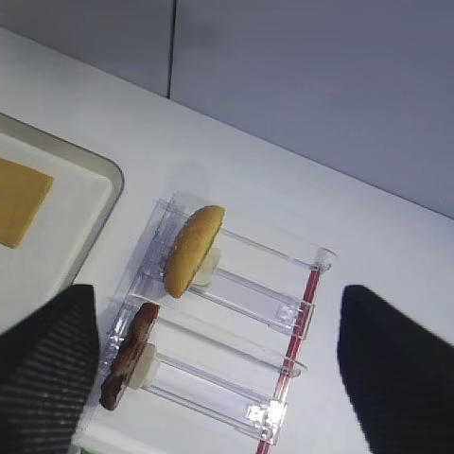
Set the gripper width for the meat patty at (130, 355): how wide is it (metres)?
Around 0.018 metres across.
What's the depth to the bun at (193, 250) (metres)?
0.390 metres.
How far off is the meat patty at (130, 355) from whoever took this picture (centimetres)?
Depth: 35.5 centimetres.
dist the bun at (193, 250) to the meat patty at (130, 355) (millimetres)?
Looks like 97 millimetres.
